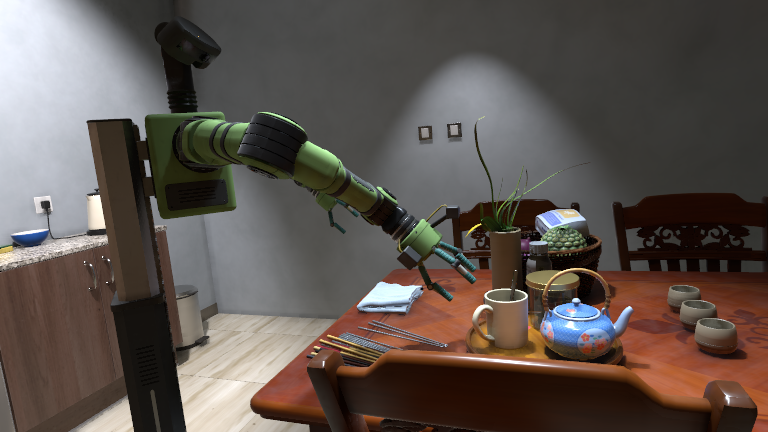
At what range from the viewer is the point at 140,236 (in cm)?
103.8

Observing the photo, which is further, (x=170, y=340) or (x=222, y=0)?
(x=222, y=0)

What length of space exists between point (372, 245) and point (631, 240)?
1.542 metres

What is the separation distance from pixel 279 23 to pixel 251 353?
212.4 centimetres

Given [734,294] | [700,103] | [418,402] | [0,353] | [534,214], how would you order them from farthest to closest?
[700,103] > [0,353] > [534,214] > [734,294] > [418,402]

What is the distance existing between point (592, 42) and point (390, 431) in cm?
249.4

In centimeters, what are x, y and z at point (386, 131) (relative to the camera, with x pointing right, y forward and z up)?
(1.6, 288.8, 53.5)

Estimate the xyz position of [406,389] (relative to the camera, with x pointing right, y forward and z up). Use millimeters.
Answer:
(24, 483, -184)

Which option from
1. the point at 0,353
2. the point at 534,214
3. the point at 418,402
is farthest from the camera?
the point at 0,353

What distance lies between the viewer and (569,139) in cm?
254.8

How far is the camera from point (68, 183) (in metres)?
2.494

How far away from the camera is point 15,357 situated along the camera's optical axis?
183.4 centimetres

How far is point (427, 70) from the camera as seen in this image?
2.741 metres

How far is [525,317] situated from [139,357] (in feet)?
2.824

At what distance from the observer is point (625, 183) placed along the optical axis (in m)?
2.493

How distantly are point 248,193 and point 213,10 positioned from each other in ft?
4.201

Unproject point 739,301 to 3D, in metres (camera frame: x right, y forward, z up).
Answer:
(0.813, 1.043, -0.196)

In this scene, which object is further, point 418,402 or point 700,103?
point 700,103

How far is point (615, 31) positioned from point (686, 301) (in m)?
1.938

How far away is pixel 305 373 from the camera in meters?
0.874

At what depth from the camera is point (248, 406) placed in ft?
7.204

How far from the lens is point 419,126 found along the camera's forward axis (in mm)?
2805

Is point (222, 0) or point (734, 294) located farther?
point (222, 0)
